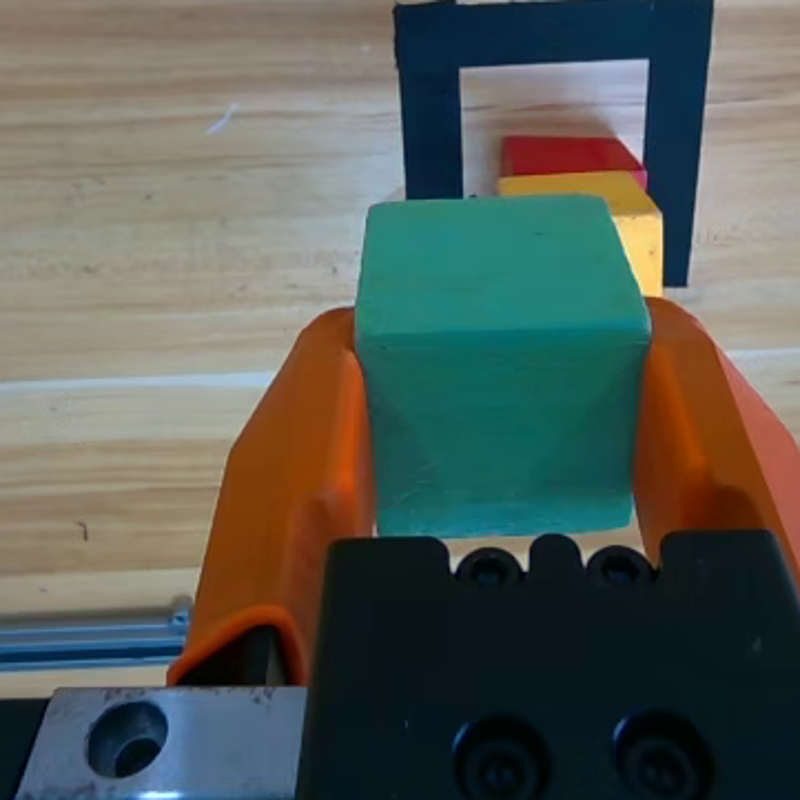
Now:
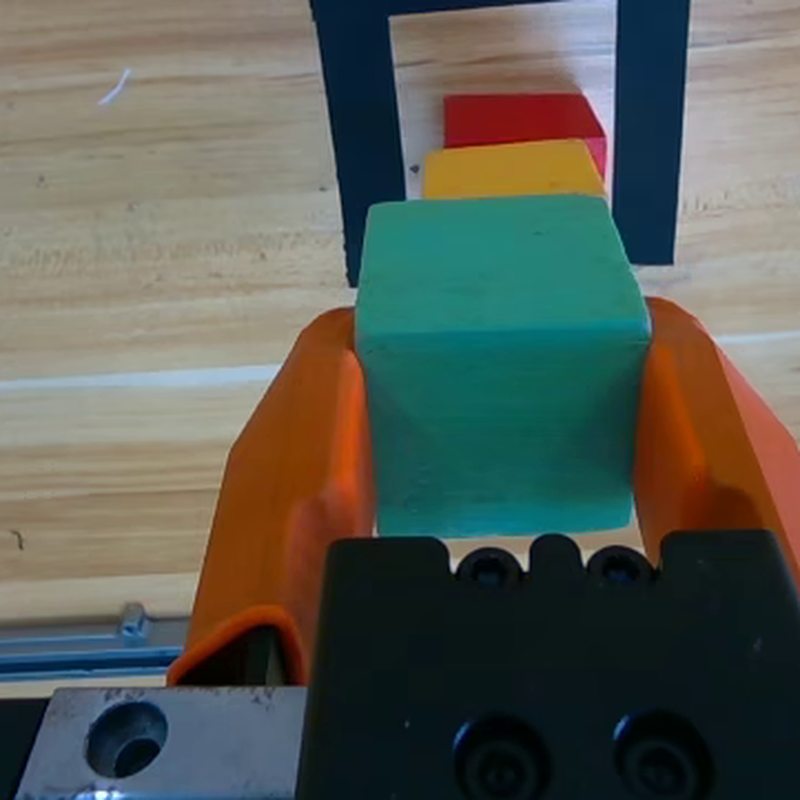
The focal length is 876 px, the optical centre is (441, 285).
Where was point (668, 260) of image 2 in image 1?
[682, 283]
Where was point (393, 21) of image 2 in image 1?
[463, 72]
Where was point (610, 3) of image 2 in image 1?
[643, 64]
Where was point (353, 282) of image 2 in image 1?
hidden
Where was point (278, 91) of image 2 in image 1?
[361, 127]
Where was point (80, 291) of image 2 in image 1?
[170, 297]
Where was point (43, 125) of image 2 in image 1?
[155, 149]
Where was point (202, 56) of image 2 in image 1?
[300, 96]
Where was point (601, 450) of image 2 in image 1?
moved
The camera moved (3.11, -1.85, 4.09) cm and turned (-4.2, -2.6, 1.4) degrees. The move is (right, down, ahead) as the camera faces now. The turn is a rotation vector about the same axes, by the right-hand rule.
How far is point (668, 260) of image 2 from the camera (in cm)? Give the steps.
Match in image 1: (682, 283)
Lens distortion: small
Without the rotation = (682, 283) rotated by (4.2, 2.6, -1.4) degrees = (725, 212)
Parallax in x = 725 − 668 = 57 px
Pixels from centre = 725 − 441 = 284 px
Depth = (focal length × move right − pixels from centre × move ahead) / parallax = (876 × 3.11 − 284 × 4.09) / 57 = (2724.36 − 1161.56) / 57 = 1562.8 / 57 = 27.4 cm
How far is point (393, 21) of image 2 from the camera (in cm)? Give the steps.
Match in image 1: (463, 72)
Lens distortion: small
Without the rotation = (463, 72) rotated by (4.2, 2.6, -1.4) degrees = (498, 1)
Parallax in x = 498 − 393 = 105 px
Pixels from centre = 498 − 441 = 57 px
Depth = (focal length × move right − pixels from centre × move ahead) / parallax = (876 × 3.11 − 57 × 4.09) / 105 = (2724.36 − 233.13) / 105 = 2491.23 / 105 = 23.7 cm
